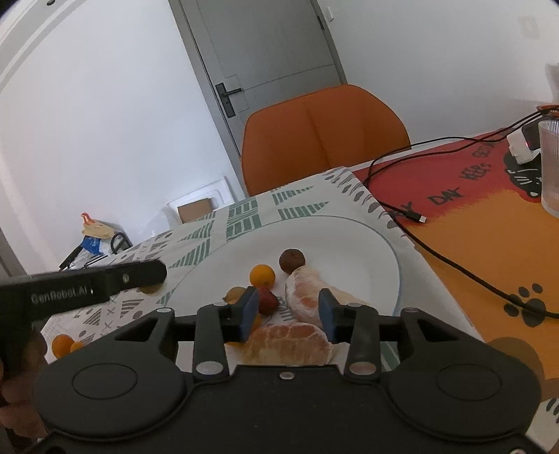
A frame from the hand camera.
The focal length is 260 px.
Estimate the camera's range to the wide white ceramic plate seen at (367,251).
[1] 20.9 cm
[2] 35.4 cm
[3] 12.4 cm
1
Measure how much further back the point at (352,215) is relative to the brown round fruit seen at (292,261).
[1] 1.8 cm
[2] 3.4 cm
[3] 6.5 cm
3
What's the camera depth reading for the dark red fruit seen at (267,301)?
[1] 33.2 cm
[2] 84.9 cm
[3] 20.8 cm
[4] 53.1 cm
3
